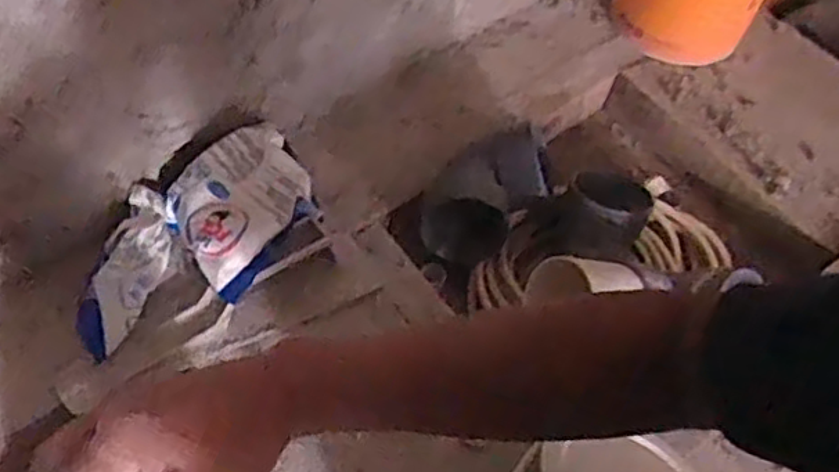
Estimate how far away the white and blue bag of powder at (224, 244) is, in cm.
71.5
